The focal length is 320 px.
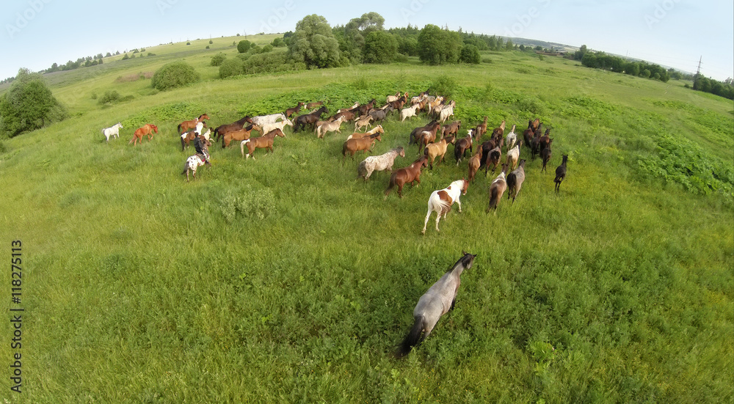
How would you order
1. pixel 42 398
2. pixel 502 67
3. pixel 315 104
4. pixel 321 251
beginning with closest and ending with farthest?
pixel 42 398 → pixel 321 251 → pixel 315 104 → pixel 502 67

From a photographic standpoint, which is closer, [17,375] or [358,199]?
[17,375]

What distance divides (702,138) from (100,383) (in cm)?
2998

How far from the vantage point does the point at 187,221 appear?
8.44 metres

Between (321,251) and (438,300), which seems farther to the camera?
(321,251)

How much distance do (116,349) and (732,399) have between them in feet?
31.3

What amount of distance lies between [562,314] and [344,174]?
755cm

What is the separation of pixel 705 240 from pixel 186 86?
45.6m

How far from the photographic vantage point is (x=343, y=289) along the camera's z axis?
20.2 ft

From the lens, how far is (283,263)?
21.8 ft

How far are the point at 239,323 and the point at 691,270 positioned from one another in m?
10.0

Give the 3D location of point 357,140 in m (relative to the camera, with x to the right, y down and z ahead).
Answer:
(-0.37, -2.32, 11.98)

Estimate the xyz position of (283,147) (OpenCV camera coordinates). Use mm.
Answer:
(-3554, -2317, 13609)

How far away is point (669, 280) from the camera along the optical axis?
6.91 meters

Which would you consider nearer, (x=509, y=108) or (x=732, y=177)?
(x=732, y=177)

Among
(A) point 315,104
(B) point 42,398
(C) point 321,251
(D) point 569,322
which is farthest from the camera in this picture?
(A) point 315,104

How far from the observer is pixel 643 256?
7.50m

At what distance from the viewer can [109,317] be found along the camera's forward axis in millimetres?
5551

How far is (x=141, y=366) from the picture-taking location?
4.73 meters

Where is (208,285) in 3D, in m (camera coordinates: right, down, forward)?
(-3.09, 1.63, 6.21)

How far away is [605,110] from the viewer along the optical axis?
2130 centimetres

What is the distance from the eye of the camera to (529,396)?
178 inches

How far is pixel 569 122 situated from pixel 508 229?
1301 centimetres
